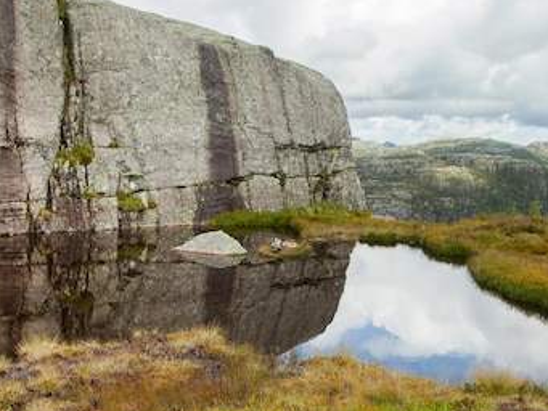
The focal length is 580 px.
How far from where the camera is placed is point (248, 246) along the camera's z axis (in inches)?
1630

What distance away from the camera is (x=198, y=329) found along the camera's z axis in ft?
65.0

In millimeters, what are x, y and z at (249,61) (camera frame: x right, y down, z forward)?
(-2362, -14592, 60782)

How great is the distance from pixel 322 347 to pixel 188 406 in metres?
7.96

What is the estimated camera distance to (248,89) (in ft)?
196

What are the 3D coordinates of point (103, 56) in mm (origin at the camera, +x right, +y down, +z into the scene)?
(-13878, -12079, 49590)

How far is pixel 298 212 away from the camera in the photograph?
59.3 metres

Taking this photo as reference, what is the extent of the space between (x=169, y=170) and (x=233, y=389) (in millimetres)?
39498

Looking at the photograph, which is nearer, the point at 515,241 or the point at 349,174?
the point at 515,241

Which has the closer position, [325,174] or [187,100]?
[187,100]

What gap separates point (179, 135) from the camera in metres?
52.6

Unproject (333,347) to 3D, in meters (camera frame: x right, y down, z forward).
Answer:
(2.03, 4.85, 19.30)

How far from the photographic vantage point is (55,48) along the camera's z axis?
47398 millimetres

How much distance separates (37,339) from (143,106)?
115ft

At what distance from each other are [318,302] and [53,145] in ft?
93.3

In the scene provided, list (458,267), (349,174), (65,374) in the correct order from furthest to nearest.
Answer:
(349,174), (458,267), (65,374)

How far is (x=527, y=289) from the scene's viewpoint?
87.6 ft

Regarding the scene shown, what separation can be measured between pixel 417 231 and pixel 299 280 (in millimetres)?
23835

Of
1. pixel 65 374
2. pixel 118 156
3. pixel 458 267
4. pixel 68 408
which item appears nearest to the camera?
pixel 68 408

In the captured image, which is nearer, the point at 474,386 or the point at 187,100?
the point at 474,386

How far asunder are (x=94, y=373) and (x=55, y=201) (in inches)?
1262

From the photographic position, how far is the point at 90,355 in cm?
1699

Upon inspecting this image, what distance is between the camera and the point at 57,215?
4463cm
